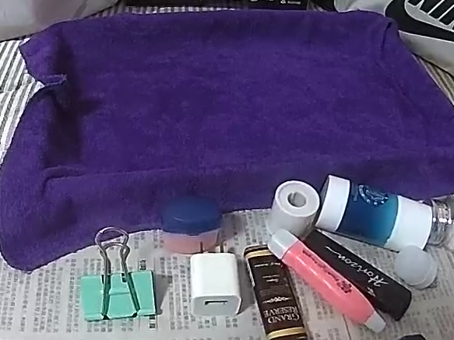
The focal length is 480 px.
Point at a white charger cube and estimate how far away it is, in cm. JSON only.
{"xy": [217, 285], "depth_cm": 26.0}
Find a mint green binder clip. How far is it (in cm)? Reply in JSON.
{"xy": [118, 290], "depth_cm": 26.7}
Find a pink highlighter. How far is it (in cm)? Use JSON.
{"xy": [326, 276], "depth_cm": 27.4}
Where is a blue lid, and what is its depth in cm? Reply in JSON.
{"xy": [190, 223], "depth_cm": 27.8}
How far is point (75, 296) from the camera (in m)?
0.28
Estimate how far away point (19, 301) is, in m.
0.27
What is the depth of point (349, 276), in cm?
27.9
